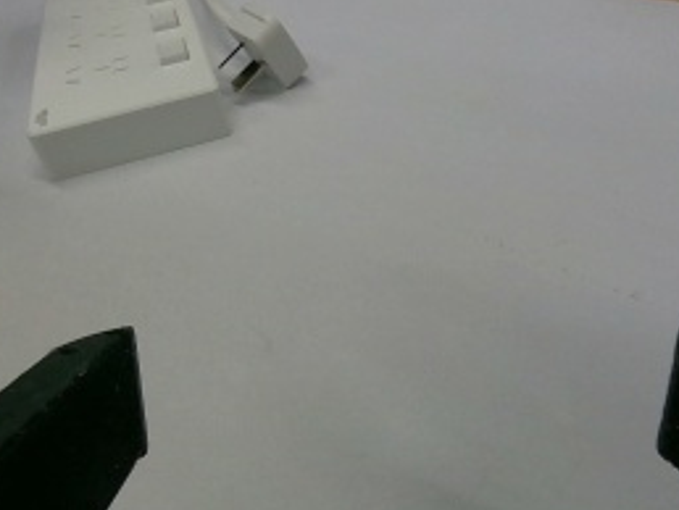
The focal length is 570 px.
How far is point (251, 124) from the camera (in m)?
0.277
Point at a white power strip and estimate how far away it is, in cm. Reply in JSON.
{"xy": [127, 101], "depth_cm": 25.5}
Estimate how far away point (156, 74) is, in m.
0.268
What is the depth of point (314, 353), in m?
0.181
